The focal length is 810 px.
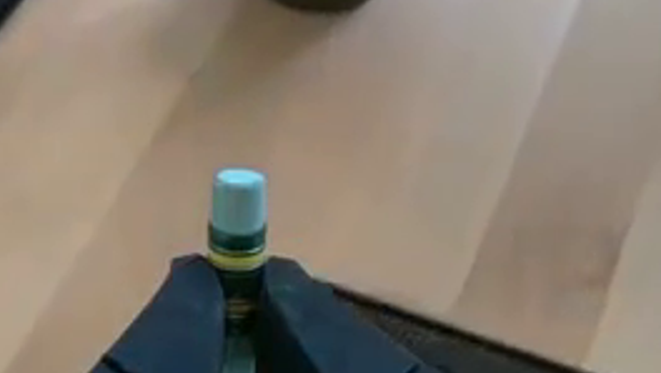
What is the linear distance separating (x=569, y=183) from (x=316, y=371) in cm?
29.4

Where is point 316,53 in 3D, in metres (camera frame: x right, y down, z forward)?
(-0.008, -0.061, 0.376)

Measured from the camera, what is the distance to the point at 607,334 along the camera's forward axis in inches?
12.76

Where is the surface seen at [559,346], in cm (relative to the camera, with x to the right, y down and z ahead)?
(8.1, 5.8, 32.0)

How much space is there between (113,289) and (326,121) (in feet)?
0.384

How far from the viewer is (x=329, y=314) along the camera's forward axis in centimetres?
8.9

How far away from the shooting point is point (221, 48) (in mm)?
374

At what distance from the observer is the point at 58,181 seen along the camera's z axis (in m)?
0.334

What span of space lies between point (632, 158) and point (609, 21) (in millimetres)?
72

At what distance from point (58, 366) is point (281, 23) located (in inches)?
7.36

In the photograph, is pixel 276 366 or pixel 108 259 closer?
pixel 276 366

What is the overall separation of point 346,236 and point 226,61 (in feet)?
0.332

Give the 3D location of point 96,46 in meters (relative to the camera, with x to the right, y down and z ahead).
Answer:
(-0.111, -0.066, 0.370)

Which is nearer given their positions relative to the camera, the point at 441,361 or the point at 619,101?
the point at 441,361

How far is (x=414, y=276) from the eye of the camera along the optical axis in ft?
1.078

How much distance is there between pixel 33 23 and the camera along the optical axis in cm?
37.4

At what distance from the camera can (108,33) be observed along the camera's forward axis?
1.226 ft

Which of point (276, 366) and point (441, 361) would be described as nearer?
point (276, 366)

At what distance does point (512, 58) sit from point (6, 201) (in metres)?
0.231

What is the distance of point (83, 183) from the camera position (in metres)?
0.336

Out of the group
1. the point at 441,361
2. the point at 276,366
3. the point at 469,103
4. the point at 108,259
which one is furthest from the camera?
the point at 469,103

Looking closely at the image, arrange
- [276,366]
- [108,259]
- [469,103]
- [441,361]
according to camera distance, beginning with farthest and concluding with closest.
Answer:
[469,103] > [108,259] > [441,361] > [276,366]

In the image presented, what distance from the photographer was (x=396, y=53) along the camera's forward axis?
14.91 inches
